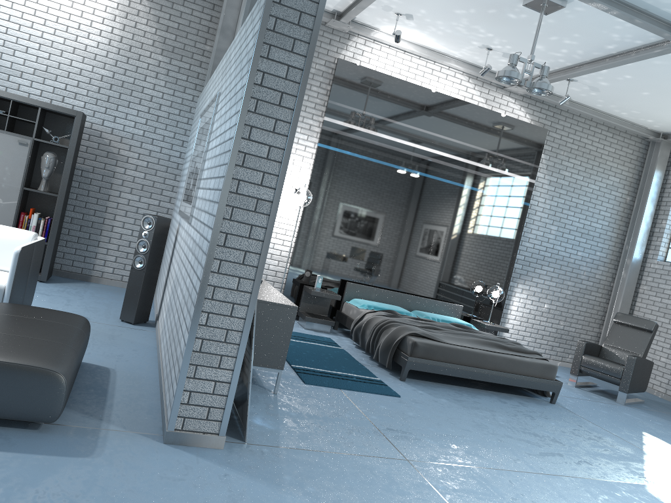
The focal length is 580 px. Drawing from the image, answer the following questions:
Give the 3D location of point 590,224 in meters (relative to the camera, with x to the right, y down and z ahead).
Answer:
(4.07, -0.42, 9.29)

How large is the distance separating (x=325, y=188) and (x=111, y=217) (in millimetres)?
2718

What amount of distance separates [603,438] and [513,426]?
3.26ft

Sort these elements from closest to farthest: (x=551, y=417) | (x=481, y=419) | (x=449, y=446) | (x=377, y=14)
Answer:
(x=449, y=446) → (x=481, y=419) → (x=551, y=417) → (x=377, y=14)

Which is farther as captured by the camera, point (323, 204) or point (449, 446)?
point (323, 204)

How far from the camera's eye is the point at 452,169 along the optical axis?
8.26 meters

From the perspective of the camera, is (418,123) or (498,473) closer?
(498,473)

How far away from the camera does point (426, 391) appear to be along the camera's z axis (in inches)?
219

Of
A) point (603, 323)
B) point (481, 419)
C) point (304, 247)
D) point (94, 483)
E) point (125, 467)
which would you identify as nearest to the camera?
point (94, 483)

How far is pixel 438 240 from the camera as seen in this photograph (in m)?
8.32

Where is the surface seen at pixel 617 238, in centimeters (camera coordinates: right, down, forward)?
(461, -22, 949)

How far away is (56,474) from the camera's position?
2.51m

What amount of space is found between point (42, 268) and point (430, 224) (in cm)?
497

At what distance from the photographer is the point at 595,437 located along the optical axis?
532 cm

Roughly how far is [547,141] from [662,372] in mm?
3847

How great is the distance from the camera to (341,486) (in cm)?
305

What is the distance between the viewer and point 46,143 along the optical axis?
6.27 m

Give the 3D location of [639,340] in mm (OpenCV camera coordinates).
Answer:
(4110, 1201, 7863)

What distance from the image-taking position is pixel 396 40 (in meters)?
7.04

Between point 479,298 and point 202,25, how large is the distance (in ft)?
17.5

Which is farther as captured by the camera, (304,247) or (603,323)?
(603,323)

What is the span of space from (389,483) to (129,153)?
5.35 meters

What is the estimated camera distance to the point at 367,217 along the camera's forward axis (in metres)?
7.94
